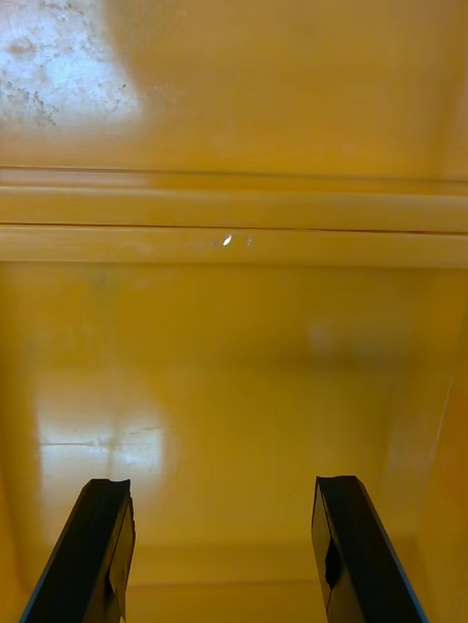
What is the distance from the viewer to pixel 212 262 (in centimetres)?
17.0

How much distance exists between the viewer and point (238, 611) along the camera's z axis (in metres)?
0.32

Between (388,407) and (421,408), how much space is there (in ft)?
0.08

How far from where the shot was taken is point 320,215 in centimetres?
16.5

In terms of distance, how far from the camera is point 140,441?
10.73 inches

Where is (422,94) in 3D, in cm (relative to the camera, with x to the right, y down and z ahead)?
(10.0, -11.4, 21.0)

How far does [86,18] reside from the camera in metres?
0.19

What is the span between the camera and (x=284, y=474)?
0.950 feet

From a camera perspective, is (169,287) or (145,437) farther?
(145,437)

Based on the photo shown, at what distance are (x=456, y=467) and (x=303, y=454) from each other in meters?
0.10

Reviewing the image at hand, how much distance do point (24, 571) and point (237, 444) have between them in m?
0.20

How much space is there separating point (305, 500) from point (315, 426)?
0.208 feet

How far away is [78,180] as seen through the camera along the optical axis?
0.702 feet

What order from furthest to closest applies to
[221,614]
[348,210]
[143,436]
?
[221,614] > [143,436] > [348,210]

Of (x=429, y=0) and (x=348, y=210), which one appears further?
(x=429, y=0)

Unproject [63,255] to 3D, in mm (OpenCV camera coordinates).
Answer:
(-70, -23, 165)

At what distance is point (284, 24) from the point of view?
0.20m

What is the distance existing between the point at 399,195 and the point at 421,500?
24.6cm

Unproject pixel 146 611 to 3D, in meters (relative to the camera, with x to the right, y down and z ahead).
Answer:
(-0.066, 0.227, 0.310)

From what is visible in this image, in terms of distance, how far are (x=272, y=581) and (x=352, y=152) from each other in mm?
320

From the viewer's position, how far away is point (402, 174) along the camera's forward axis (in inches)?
8.83

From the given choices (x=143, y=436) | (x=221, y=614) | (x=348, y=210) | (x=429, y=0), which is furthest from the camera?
(x=221, y=614)
